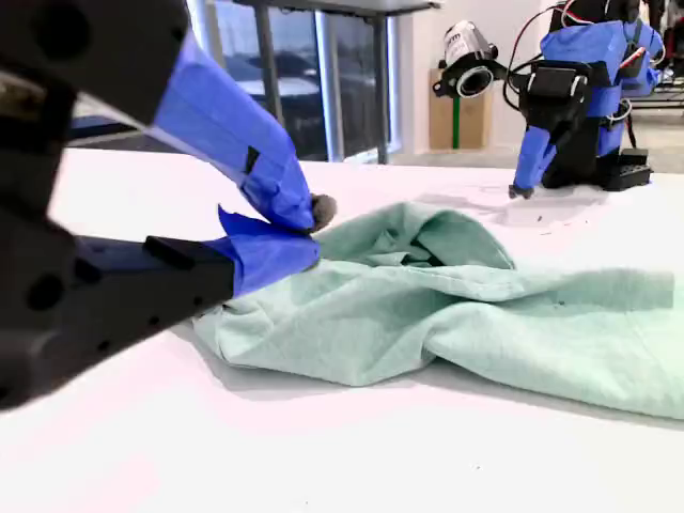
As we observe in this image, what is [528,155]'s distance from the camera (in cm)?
25.6

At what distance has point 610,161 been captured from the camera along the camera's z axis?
0.297 metres

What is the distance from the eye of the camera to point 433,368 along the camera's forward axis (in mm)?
149

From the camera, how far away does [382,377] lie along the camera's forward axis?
143 mm

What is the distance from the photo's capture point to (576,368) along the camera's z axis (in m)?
0.135

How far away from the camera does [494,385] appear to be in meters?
0.140

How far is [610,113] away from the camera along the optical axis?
10.86 inches

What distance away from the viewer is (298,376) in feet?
0.491

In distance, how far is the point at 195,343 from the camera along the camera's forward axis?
0.559 ft
